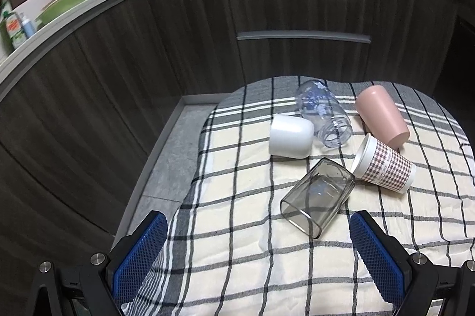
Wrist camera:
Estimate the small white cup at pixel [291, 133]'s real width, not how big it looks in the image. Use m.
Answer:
0.066 m.
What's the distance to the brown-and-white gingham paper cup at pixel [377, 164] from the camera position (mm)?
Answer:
279 mm.
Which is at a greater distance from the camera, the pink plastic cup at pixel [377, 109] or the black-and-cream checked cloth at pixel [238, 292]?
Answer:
The pink plastic cup.
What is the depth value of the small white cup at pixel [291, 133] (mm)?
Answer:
327 mm.
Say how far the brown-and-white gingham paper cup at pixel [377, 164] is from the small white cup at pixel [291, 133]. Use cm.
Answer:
13.5 cm.
